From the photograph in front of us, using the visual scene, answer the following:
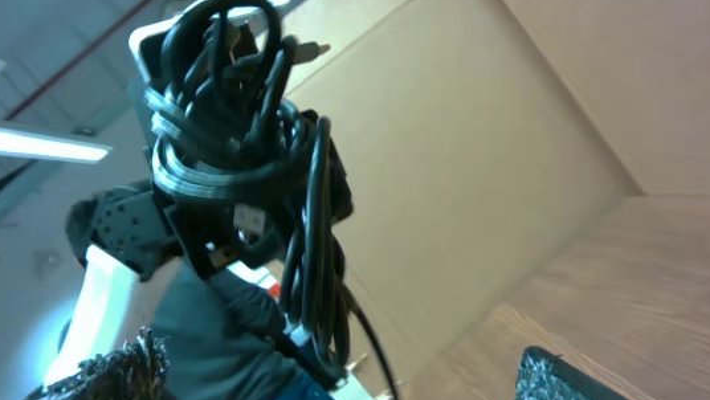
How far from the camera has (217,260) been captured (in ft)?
0.781

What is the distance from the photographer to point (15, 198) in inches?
145.76

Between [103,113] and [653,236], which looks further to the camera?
[103,113]

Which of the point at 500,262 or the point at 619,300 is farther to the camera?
the point at 500,262

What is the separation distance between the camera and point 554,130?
100.4 centimetres

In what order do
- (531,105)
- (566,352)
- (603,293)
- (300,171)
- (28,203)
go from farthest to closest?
(28,203) > (531,105) > (603,293) > (566,352) > (300,171)

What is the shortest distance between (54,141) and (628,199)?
325.2cm

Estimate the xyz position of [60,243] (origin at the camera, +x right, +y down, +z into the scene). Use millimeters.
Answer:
(-2667, 388, 3770)

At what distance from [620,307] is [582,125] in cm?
46.0

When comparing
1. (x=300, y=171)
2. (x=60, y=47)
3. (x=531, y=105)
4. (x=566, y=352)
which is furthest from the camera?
(x=60, y=47)

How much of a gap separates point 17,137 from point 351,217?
8.849 ft

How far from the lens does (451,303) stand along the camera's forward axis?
1.001 m

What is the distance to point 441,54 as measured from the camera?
3.197ft

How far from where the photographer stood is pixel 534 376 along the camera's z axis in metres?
0.085

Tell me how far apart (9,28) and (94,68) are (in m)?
0.532

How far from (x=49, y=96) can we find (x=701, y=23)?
365.1 centimetres

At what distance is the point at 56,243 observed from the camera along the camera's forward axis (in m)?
3.766

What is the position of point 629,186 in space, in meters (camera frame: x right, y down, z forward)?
(0.602, -0.030, 0.954)

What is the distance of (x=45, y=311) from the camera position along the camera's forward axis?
3.774m

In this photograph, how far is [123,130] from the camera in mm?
3300

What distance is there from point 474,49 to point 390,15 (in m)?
0.206

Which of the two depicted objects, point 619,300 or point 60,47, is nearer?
point 619,300

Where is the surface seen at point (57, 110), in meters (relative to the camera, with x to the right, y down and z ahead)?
(-2.163, -0.652, 3.046)
